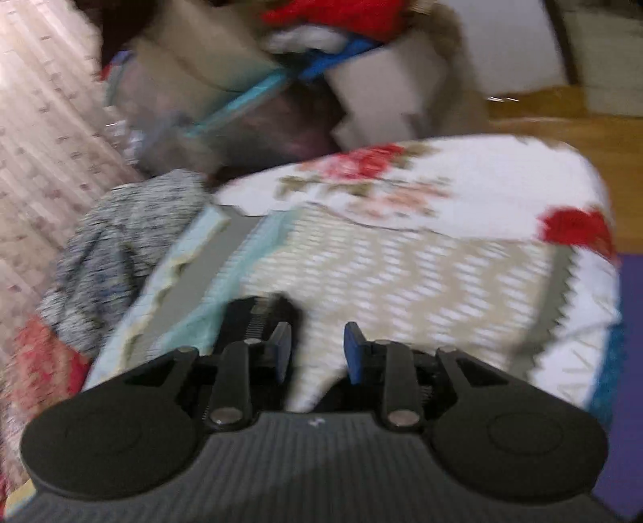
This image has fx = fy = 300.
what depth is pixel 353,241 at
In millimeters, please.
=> 296 millimeters
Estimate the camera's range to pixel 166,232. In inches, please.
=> 27.3 inches
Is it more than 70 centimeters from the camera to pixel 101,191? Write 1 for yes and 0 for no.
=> 1
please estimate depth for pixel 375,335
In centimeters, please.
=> 21.6 centimeters
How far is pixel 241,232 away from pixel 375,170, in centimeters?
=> 22.5 centimeters
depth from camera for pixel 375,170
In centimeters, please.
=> 36.1 centimeters
